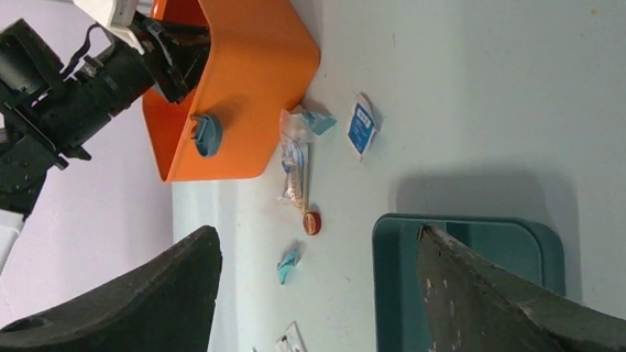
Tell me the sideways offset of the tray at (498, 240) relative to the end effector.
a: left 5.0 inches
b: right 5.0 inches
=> b
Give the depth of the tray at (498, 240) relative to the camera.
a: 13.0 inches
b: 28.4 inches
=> a
